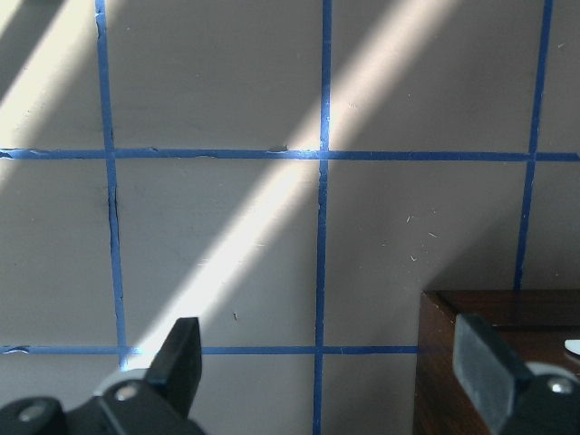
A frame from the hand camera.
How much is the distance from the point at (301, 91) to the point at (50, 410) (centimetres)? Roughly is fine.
42
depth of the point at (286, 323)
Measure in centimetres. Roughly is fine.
51
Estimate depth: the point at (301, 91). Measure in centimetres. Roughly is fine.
46
